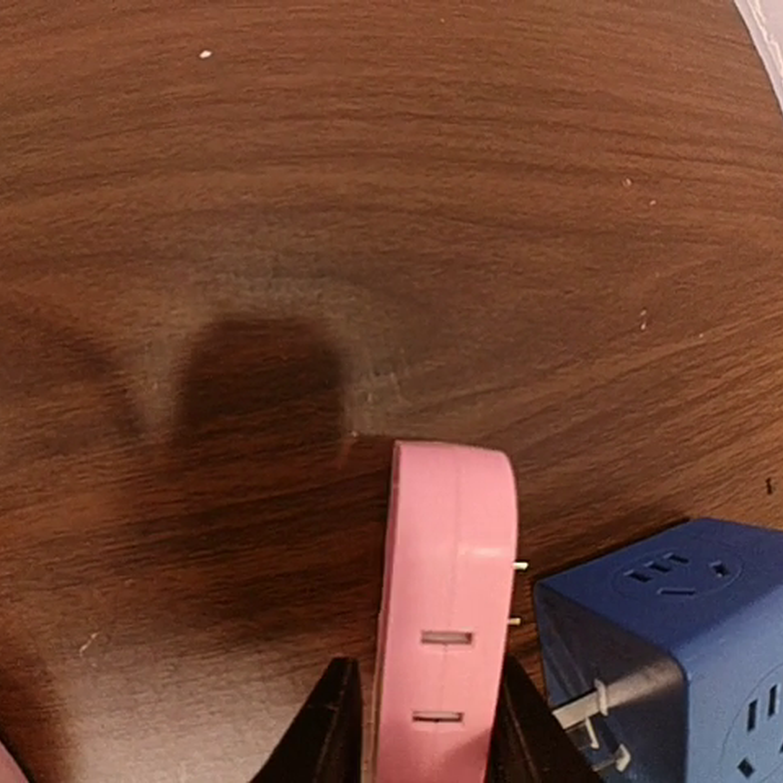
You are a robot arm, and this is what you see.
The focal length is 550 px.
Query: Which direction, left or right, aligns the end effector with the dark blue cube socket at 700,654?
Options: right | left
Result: right
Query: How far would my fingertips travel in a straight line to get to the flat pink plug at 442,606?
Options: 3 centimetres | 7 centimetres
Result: 3 centimetres
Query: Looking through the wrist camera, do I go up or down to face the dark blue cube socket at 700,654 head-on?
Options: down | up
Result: up
